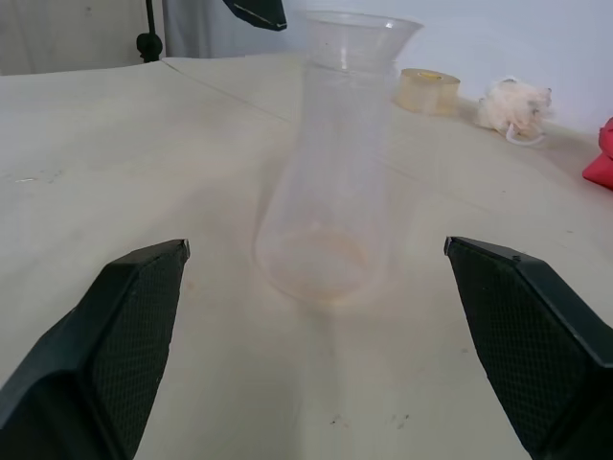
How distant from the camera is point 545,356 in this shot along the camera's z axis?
0.064 meters

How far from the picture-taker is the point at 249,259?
0.877ft

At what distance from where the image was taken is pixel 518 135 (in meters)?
0.565

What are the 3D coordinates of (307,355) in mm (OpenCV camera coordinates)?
(4, 70, 207)

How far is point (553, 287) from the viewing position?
0.224ft

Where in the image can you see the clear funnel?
[362,28]

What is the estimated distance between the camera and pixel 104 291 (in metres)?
0.067

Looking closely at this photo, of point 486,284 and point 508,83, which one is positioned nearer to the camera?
point 486,284

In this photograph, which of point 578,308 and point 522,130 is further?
point 522,130

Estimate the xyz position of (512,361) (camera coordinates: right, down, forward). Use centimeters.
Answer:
(4.1, 2.6, 7.2)

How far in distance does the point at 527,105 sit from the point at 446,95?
5.00 inches

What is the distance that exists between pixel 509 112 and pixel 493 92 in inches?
1.69

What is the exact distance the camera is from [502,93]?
576 millimetres

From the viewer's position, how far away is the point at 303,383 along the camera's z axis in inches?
7.53

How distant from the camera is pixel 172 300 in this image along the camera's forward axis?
0.089 meters

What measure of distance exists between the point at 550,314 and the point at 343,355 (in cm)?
15.6

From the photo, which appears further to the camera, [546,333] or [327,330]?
[327,330]
